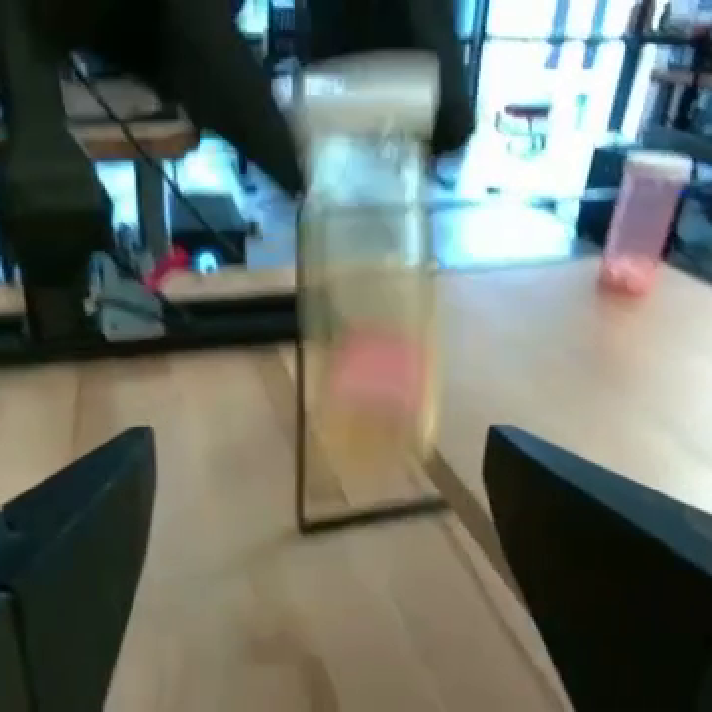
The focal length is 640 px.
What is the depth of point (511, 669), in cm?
28.5
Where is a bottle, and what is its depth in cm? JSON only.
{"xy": [368, 95], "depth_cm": 9.8}
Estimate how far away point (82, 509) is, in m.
0.07
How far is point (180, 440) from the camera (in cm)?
43.5
